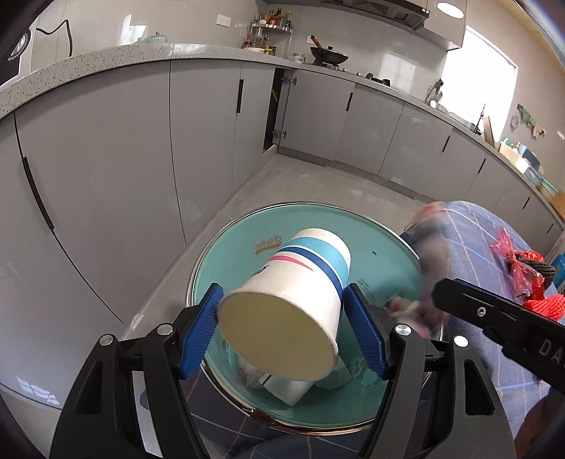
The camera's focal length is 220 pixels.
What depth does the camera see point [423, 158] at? 137.4 centimetres
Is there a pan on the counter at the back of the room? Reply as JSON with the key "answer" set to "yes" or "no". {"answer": "yes"}
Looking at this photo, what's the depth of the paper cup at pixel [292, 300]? 8.0 centimetres
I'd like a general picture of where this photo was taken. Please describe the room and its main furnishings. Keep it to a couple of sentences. It is a kitchen with smooth grey cabinets running along the walls beneath a speckled countertop. There is a cooking area at the back, and a table with a checked blue cloth on the right.
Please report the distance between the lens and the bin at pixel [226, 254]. 19.9 centimetres
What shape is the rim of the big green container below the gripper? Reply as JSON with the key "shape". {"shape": "round"}
